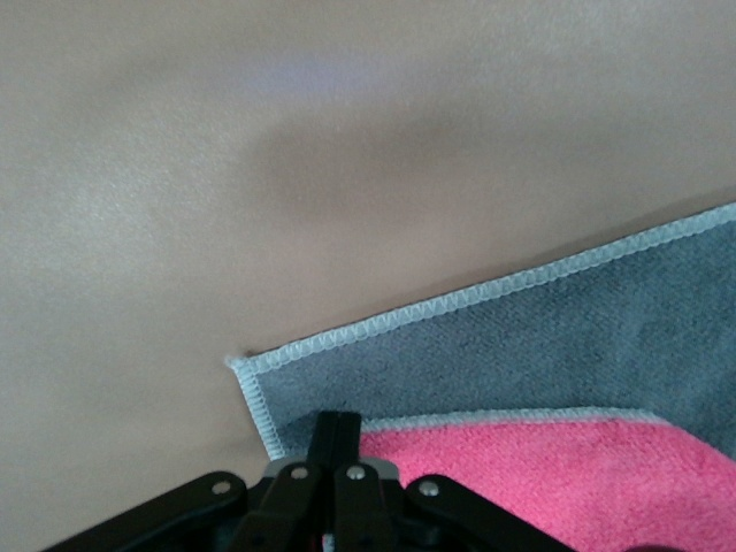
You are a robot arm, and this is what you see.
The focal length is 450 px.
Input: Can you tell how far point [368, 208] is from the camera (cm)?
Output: Somewhere near 14 centimetres.
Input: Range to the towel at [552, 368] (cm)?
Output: I'd estimate 16 centimetres.
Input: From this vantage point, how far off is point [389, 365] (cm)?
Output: Approximately 16 centimetres.
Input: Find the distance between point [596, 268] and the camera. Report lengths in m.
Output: Looks like 0.15 metres.
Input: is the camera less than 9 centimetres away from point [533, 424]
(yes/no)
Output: no
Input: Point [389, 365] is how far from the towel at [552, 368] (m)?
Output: It's about 0.06 metres.
